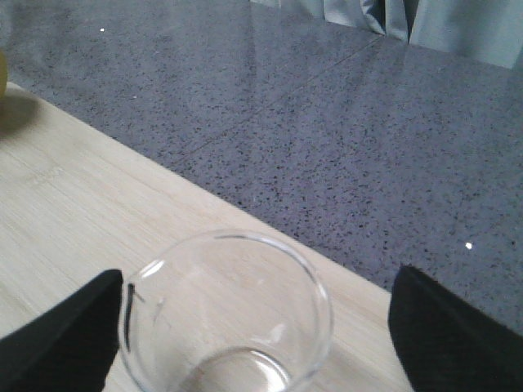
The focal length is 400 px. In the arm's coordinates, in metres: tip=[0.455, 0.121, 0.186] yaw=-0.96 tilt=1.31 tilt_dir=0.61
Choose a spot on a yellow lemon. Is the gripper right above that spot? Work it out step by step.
Yellow lemon: pixel (2, 57)
Spot straight below the gripper: (267, 372)
Gap right in the image ≈ -0.163 m
Gap up in the image ≈ 0.182 m
Image right, in the arm's axes = (cos(yaw), sin(yaw)) = (cos(-0.96), sin(-0.96)) = (0.574, -0.819)
Image up, in the arm's axes = (-sin(yaw), cos(yaw)) = (0.819, 0.574)
Move = gap right · image right + gap up · image up = -0.163 · (0.574, -0.819) + 0.182 · (0.819, 0.574) = (0.055, 0.238) m
Target = tip + move = (0.455, 0.121) + (0.055, 0.238) = (0.510, 0.359) m
Length of the move = √(0.055² + 0.238²) = 0.244 m
Lined up (within 0.02 m)? 0.244 ≥ 0.02, so no
